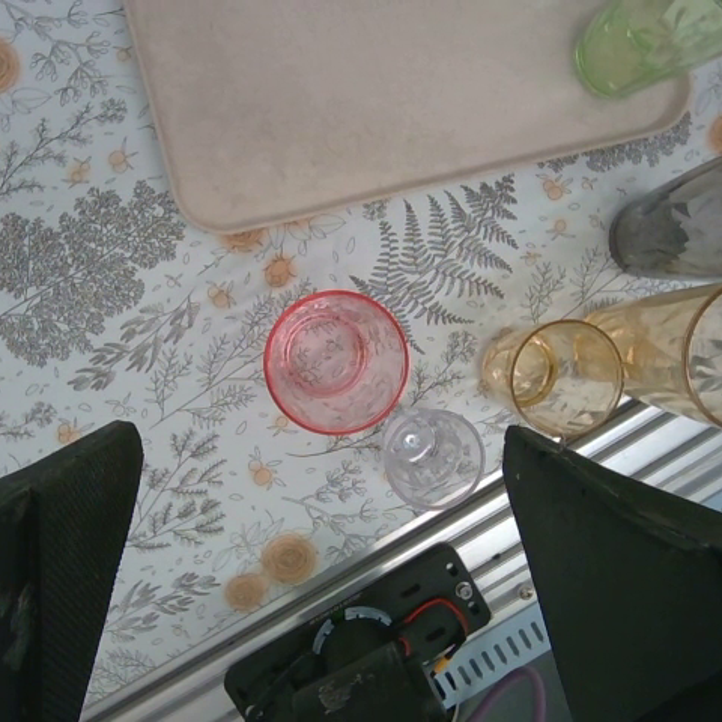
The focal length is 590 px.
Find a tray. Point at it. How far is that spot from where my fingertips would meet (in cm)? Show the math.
Where the fingertips would meet: pixel (319, 436), depth ~ 14.9 cm
Tray: pixel (298, 109), depth ~ 41.3 cm
Ahead = object depth - fingertip depth = 41.3 - 14.9 = 26.4 cm
Right of the fingertips ~ -1.3 cm
Down from the fingertips ~ -19.7 cm
Total distance = sqrt(ahead**2 + right**2 + down**2) = sqrt(26.4**2 + (-1.3)**2 + (-19.7)**2) = 33.0 cm
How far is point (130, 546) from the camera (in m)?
0.429
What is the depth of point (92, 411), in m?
0.420
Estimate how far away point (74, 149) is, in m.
0.407
